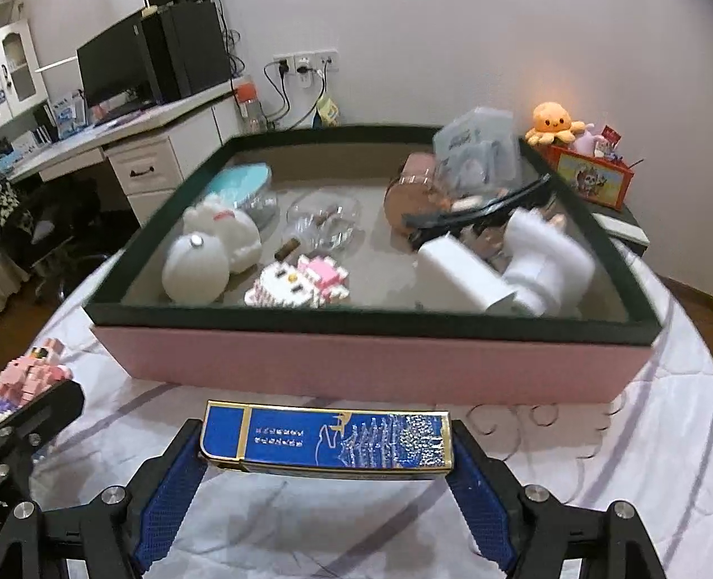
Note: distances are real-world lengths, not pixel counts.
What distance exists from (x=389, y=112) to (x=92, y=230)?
5.066ft

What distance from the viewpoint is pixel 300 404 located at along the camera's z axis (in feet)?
0.516

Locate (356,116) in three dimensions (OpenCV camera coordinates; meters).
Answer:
(0.014, -0.677, 1.225)

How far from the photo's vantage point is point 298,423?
3.88 inches

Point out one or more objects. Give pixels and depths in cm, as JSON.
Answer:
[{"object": "flat glossy blue-and-gold box", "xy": [327, 442], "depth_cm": 9.5}, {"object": "blocky pink-white brick cat", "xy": [298, 282], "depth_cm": 17.7}, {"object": "smooth white dome", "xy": [194, 274], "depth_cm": 18.0}, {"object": "pink cardboard tray", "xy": [368, 363], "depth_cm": 13.9}]

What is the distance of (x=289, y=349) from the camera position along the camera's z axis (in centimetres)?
13.6

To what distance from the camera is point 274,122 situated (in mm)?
1296

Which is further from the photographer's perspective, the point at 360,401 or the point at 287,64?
the point at 287,64

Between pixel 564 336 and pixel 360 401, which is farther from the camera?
pixel 360 401

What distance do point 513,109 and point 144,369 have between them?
1.329m

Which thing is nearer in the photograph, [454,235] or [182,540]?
[182,540]

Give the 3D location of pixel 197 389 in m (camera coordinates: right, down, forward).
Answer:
(-0.084, 0.052, 0.164)

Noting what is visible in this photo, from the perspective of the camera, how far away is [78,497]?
0.110 meters

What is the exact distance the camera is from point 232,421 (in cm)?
9.7

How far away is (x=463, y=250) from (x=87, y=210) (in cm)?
185.7

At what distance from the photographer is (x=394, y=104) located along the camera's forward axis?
3.814ft

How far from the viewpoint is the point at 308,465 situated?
9.0cm

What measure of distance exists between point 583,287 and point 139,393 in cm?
25.1
